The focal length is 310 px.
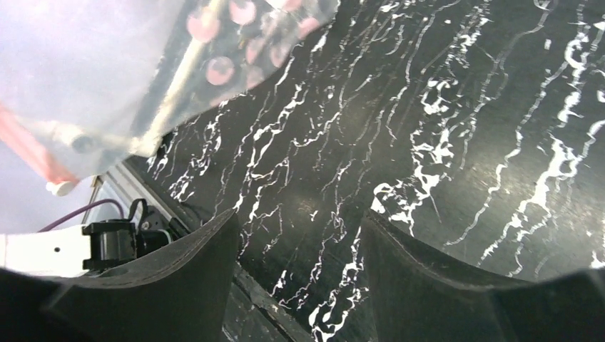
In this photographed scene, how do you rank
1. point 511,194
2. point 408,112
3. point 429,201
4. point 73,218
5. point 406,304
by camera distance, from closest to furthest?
point 406,304 → point 511,194 → point 429,201 → point 408,112 → point 73,218

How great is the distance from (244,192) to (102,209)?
0.443 meters

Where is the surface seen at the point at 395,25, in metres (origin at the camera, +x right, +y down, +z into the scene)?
(0.116, -0.187, 0.386)

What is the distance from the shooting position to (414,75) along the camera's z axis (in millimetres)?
365

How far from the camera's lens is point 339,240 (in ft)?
1.271

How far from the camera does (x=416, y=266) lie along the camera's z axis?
3.10 inches

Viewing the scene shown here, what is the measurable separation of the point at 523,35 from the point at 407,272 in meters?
0.344

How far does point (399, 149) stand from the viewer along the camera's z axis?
14.29 inches

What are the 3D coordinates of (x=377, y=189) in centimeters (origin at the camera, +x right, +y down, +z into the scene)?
(8.9, 1.9, 37.0)

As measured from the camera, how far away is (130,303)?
56 mm

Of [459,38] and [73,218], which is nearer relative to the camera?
[459,38]

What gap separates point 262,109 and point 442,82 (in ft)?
0.853

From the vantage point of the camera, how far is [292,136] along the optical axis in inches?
17.63

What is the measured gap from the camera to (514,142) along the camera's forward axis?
11.93 inches

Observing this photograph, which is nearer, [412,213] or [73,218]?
[412,213]

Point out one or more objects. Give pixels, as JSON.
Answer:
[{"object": "bag", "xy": [93, 71]}]

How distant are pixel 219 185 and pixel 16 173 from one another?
0.452 metres

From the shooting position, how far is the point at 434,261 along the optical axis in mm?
84
